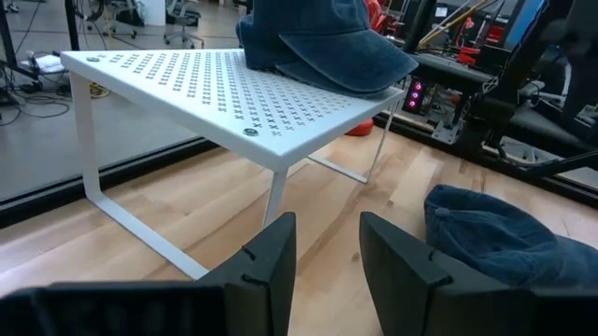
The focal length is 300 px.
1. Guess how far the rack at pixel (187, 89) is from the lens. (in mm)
The rack at pixel (187, 89) sits about 230 millimeters away.
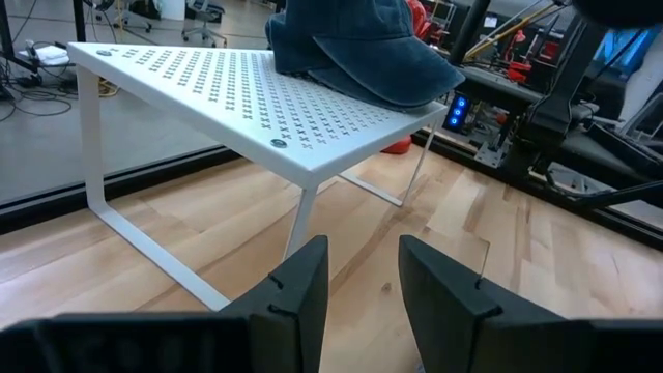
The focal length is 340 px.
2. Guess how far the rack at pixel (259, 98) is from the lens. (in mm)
The rack at pixel (259, 98) sits about 244 millimeters away.
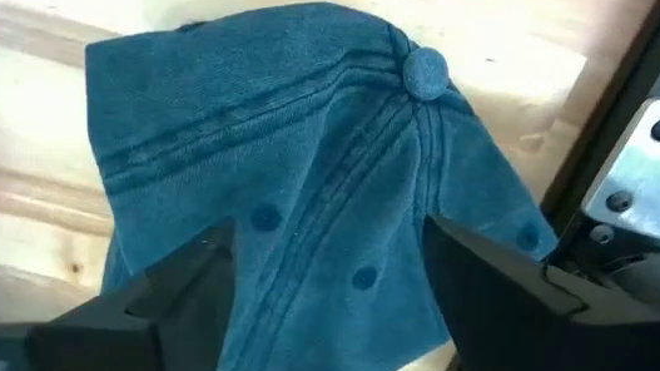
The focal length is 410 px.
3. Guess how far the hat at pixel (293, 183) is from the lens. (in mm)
The hat at pixel (293, 183) sits about 138 millimeters away.
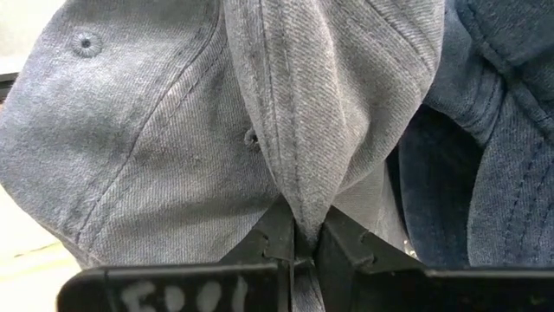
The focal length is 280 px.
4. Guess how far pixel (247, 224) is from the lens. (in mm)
Pixel (247, 224) sits about 113 millimeters away.
